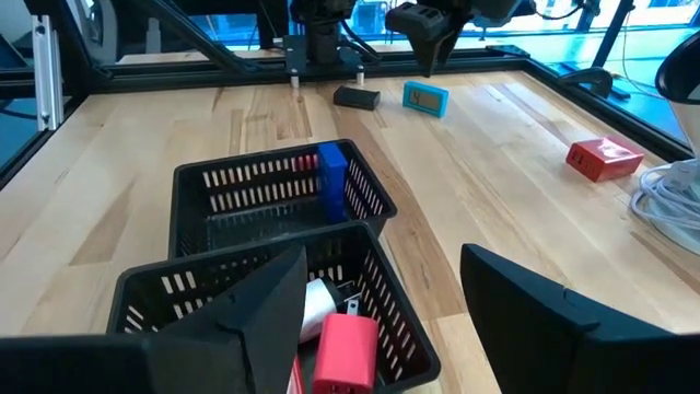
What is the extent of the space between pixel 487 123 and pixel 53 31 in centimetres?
58.3

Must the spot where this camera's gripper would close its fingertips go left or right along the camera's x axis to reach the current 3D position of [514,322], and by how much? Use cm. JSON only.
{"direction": "right", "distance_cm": 2.4}

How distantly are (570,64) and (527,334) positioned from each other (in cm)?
374.4

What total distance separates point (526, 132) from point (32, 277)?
52.3cm

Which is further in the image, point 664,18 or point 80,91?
point 664,18

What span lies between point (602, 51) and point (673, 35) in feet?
4.949

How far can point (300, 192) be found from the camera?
33.4cm

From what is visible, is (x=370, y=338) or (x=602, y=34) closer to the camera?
(x=370, y=338)

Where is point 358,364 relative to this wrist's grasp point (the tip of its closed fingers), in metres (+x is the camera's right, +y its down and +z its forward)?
(-0.010, 0.068, 0.072)

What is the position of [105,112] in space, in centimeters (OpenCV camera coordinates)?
(-33.8, -11.4, 47.1)

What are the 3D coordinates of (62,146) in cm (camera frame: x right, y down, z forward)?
(-34.0, -5.9, 40.5)

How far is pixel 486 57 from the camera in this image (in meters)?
0.643

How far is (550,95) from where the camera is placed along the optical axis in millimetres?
551

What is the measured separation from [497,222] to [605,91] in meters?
0.376

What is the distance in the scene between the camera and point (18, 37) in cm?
254.9

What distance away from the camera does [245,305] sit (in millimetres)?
67

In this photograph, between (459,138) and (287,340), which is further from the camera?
(459,138)

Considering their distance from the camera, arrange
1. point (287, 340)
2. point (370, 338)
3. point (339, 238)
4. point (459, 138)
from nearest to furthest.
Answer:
1. point (287, 340)
2. point (370, 338)
3. point (339, 238)
4. point (459, 138)

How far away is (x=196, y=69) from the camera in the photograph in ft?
1.828

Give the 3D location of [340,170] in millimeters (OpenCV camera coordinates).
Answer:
(-13, -21, 283)

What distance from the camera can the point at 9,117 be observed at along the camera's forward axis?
0.463 metres

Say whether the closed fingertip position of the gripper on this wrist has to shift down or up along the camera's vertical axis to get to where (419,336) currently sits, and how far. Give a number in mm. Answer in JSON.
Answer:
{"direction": "down", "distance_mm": 51}

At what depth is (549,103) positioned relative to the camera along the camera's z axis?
20.86 inches

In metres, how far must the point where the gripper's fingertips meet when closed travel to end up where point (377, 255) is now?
0.111

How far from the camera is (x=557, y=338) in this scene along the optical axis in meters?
0.063

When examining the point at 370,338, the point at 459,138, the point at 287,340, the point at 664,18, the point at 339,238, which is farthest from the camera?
the point at 664,18

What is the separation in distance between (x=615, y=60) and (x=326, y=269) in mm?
3994
